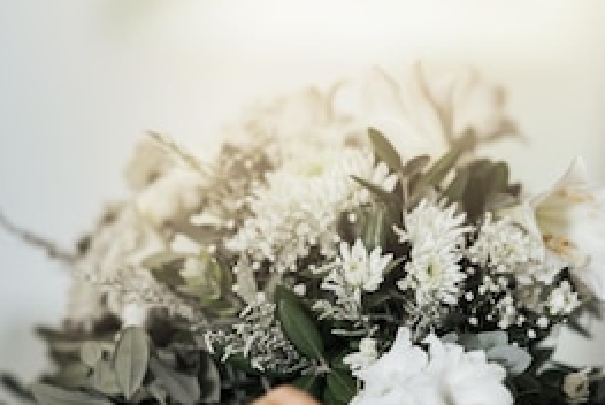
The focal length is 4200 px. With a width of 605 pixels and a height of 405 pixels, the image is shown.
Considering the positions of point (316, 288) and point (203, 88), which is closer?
point (316, 288)

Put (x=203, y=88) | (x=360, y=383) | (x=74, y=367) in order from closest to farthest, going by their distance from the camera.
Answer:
(x=360, y=383), (x=74, y=367), (x=203, y=88)

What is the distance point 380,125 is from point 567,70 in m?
9.49

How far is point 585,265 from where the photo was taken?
14.0ft

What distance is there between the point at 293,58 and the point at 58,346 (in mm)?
8862

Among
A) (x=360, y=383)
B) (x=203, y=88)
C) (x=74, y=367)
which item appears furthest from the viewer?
(x=203, y=88)

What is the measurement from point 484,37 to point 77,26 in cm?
159

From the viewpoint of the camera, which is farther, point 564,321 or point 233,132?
point 233,132

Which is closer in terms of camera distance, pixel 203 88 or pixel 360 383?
pixel 360 383

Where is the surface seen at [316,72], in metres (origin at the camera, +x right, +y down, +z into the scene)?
(0.05, -0.44, 14.14)

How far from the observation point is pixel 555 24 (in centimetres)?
1449

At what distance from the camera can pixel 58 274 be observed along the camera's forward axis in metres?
13.3

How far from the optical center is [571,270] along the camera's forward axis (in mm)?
4266

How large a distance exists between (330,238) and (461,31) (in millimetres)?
10095

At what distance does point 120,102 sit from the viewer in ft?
44.4

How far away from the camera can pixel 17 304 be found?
13.2 metres

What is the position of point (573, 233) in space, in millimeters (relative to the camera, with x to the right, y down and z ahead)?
(276, 32, 4269)

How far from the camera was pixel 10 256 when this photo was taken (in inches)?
520

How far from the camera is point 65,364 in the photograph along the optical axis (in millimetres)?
5176

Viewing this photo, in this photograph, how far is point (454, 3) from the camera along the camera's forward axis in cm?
1422

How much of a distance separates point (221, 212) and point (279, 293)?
2.52 feet

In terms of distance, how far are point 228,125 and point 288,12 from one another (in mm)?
8899

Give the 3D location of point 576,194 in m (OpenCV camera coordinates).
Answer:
(0.28, -0.01, 4.30)
